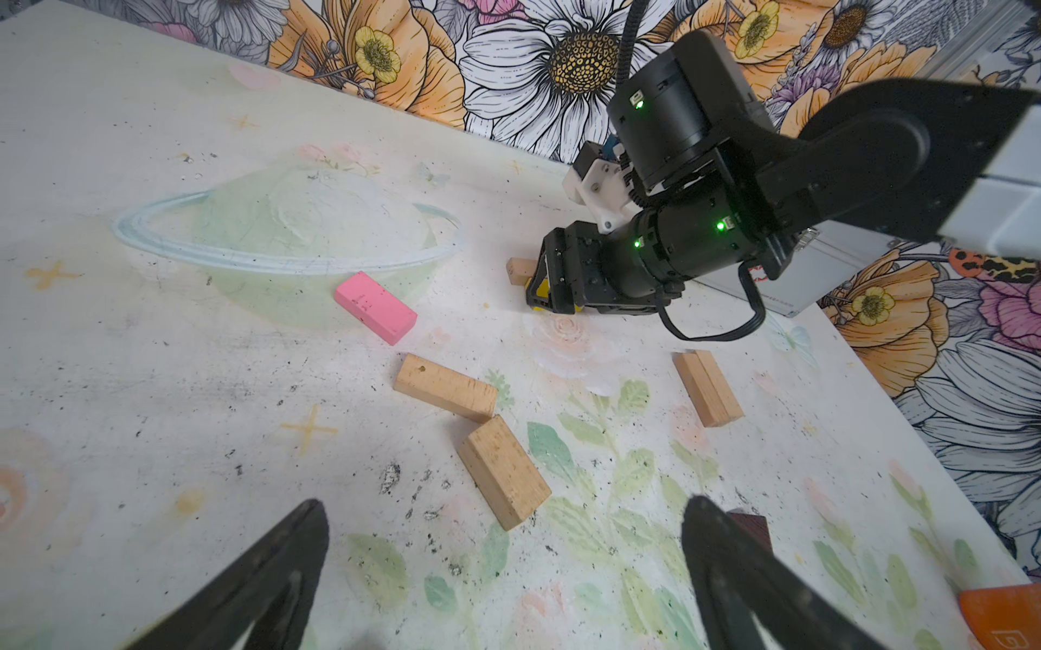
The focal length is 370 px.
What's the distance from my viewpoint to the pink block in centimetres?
28.9cm
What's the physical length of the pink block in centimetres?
6.3cm
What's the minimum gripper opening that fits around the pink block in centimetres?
3.0cm
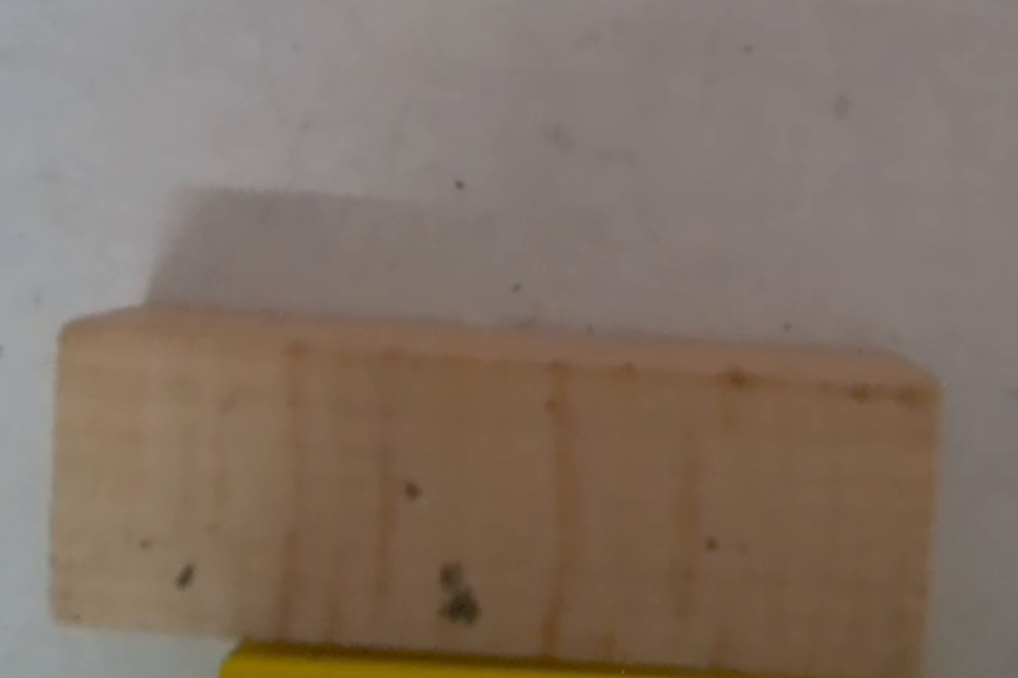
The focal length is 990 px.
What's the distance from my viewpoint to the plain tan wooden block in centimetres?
8.4cm
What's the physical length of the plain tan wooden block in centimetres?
7.4cm
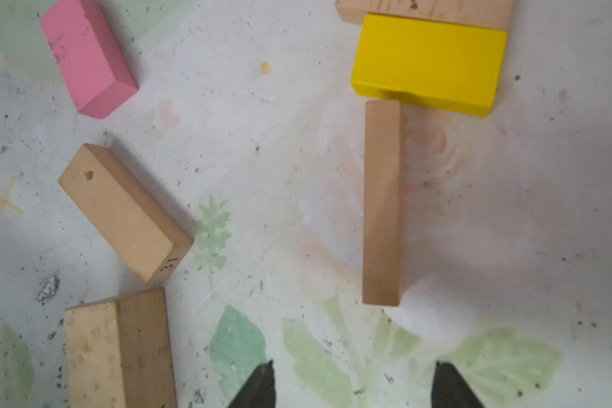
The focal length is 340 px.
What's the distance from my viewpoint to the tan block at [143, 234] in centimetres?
16.5cm
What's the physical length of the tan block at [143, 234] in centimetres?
7.7cm
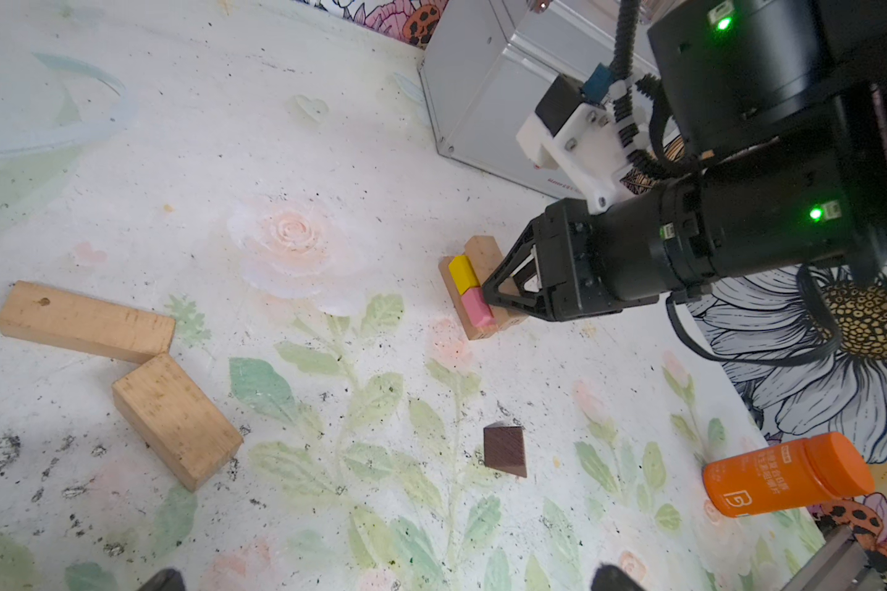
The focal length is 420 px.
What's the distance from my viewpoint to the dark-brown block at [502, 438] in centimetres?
31.9cm
